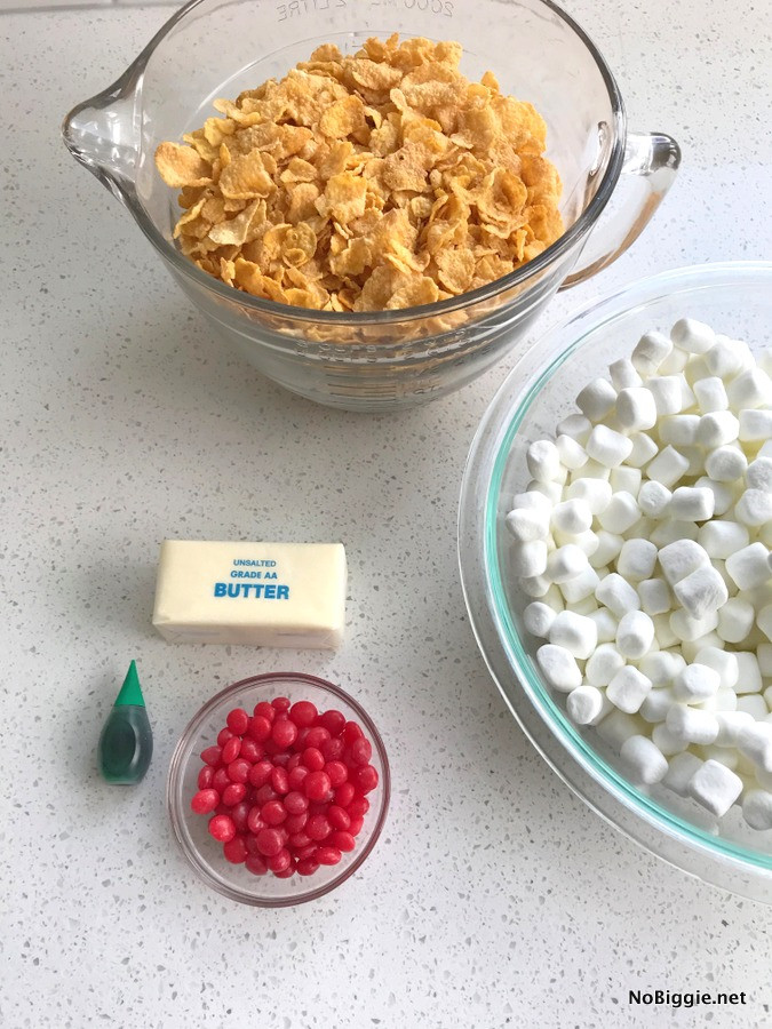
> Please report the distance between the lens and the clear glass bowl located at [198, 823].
About 552 mm
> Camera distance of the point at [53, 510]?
About 606 mm
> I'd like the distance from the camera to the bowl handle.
About 575 mm
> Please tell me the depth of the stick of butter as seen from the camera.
About 556 mm
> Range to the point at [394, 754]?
About 561 mm
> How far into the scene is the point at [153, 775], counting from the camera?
About 559 mm
